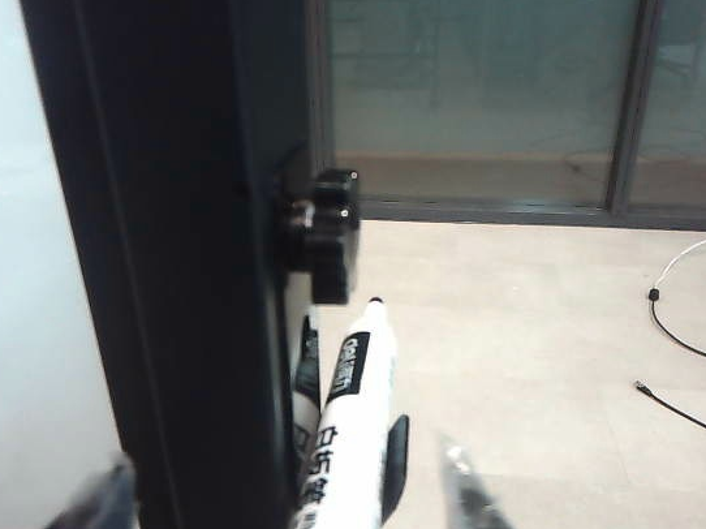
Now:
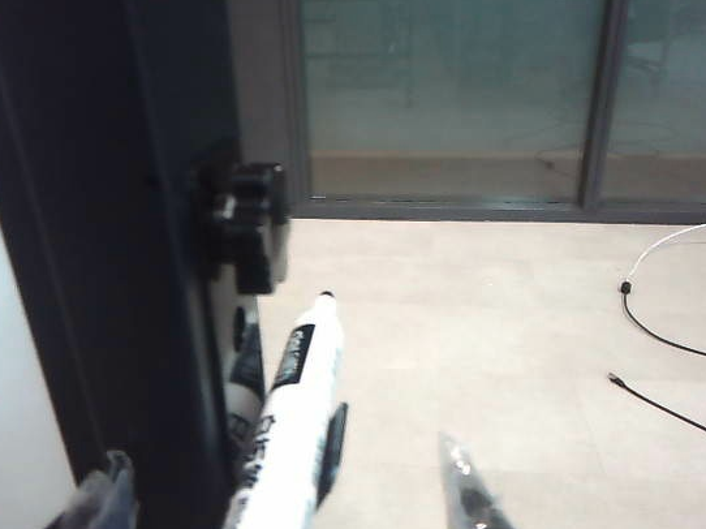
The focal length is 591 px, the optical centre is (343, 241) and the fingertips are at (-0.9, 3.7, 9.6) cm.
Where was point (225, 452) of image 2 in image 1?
[291, 463]
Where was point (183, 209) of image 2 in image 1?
[266, 218]
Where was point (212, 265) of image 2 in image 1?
[287, 273]
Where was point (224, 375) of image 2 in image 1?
[291, 385]
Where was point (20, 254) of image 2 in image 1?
[87, 245]
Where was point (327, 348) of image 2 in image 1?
[383, 357]
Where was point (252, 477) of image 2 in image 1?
[318, 491]
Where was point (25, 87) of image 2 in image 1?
[113, 89]
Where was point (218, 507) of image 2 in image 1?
[280, 519]
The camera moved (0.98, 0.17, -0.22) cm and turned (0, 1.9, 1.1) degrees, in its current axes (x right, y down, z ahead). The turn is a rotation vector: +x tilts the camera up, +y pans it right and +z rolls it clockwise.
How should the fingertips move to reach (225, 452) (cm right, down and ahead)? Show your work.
In image 1: (291, 463)
Lens distortion: small
Without the rotation = (291, 463) rotated by (0, -1.9, -1.1) degrees = (275, 465)
Shift in x = 275 - 225 = 50 px
Pixels from centre = 275 - 343 = -68 px
Depth = (focal length * move right - pixels from centre * move ahead) / shift = (591 * 0.98 - (-68) * (-0.22)) / 50 = (579.18 - 14.96) / 50 = 564.22 / 50 = 11.3 cm
Right of the camera = (x - centre x) * depth / focal length = (225 - 343) * 11.3 / 591 = -2.3 cm
Down from the camera = (y - centre y) * depth / focal length = (452 - 241) * 11.3 / 591 = 4.0 cm
Offset = (right, down, depth) - fingertips = (-2.3, 4.0, 11.3) - (-0.9, 3.7, 9.6) = (-1.4, 0.3, 1.7) cm
Between the fingers? maybe
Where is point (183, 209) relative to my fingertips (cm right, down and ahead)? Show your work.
In image 1: (266, 218)
Lens distortion: small
Without the rotation = (266, 218) rotated by (0, -1.9, -1.1) degrees = (246, 220)
Shift in x = 246 - 183 = 63 px
Pixels from centre = 246 - 343 = -97 px
Depth = (focal length * move right - pixels from centre * move ahead) / shift = (591 * 0.98 - (-97) * (-0.22)) / 63 = (579.18 - 21.34) / 63 = 557.84 / 63 = 8.9 cm
Right of the camera = (x - centre x) * depth / focal length = (183 - 343) * 8.9 / 591 = -2.4 cm
Down from the camera = (y - centre y) * depth / focal length = (209 - 241) * 8.9 / 591 = -0.5 cm
Offset = (right, down, depth) - fingertips = (-2.4, -0.5, 8.9) - (-0.9, 3.7, 9.6) = (-1.5, -4.2, -0.7) cm
Between the fingers? no
